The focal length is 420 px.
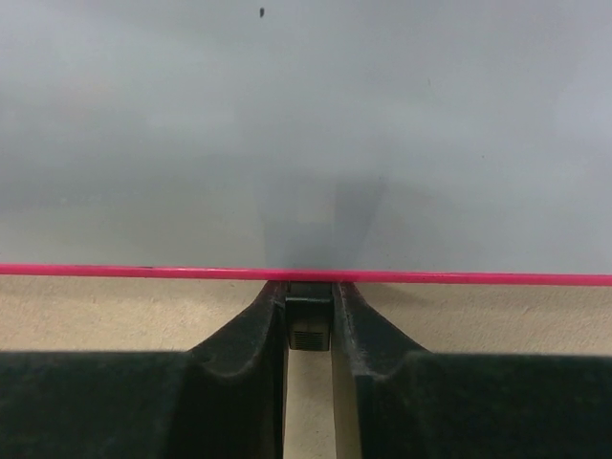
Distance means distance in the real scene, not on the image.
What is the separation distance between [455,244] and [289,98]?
0.254ft

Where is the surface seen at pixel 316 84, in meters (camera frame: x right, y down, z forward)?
(0.004, -0.048, 0.139)

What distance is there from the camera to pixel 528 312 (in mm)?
151

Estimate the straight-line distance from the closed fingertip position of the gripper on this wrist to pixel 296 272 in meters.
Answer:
0.006

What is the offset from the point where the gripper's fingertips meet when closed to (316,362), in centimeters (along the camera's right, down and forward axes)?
(0.3, 3.3, 0.8)

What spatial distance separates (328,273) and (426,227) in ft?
0.127

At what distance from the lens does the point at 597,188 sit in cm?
14.4

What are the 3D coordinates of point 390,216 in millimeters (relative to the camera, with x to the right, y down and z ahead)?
(30, -4, 146)

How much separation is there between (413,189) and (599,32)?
0.259 feet

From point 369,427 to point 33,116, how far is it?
15.5 centimetres

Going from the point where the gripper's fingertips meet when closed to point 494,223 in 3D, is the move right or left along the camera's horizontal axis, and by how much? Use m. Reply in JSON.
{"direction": "right", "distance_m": 0.066}

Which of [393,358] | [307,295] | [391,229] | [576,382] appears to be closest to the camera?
[576,382]

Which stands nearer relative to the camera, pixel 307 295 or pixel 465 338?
pixel 307 295

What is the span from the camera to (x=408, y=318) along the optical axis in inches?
6.07

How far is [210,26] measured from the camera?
5.42 inches

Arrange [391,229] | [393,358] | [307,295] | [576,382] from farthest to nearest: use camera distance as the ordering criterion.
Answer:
[391,229]
[307,295]
[393,358]
[576,382]

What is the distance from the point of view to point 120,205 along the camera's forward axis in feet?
0.485

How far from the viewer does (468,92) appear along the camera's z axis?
0.138m

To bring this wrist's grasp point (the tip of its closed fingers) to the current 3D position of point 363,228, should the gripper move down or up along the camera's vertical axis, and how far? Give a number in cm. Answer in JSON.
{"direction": "up", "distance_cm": 1.8}

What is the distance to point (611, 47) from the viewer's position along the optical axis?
0.135m

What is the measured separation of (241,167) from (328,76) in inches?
1.66

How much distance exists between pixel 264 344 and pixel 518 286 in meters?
0.110

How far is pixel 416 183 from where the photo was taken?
0.472 ft

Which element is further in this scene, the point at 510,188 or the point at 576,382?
the point at 510,188

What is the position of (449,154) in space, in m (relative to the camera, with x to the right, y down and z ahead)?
(0.050, -0.026, 0.142)

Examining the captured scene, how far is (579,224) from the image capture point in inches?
5.75

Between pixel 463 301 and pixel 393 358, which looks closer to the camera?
pixel 393 358
